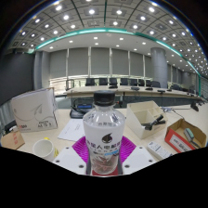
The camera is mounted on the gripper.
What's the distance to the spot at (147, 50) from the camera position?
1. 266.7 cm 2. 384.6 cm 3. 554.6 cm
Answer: 2.
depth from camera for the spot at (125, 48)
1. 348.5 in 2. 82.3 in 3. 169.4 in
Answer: 3.
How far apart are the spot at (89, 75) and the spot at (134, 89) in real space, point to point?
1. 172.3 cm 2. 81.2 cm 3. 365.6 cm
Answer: 3.
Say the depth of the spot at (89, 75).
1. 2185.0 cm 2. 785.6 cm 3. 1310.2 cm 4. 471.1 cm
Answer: 4.
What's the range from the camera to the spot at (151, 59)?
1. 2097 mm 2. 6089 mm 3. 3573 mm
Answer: 3.
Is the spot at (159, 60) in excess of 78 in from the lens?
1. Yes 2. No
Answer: 1.
